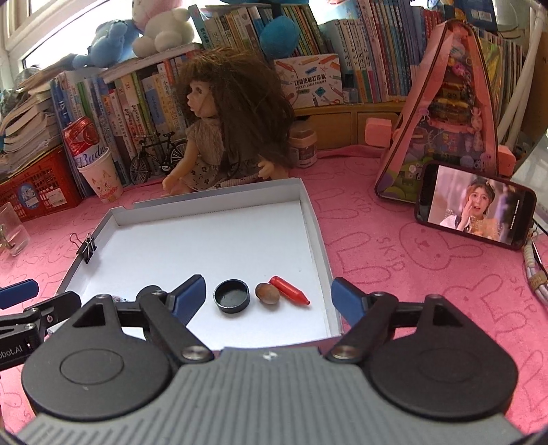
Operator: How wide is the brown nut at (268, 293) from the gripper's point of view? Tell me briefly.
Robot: Close to 2.2 cm.
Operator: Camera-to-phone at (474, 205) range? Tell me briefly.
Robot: Close to 23.4 cm.
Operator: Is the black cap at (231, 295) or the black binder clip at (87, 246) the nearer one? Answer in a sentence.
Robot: The closer one is the black cap.
